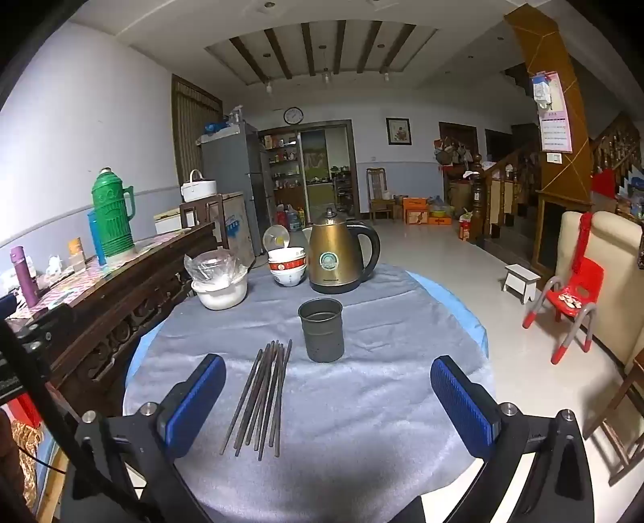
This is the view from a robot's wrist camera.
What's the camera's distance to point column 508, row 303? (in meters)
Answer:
1.537 m.
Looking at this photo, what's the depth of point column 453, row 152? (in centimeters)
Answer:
412.9 cm.
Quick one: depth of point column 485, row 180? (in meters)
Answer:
2.465 m.
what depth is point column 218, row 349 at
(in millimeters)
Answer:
516 mm.
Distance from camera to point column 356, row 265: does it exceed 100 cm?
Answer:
No.
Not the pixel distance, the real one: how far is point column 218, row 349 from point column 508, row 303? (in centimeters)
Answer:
194.8 cm.
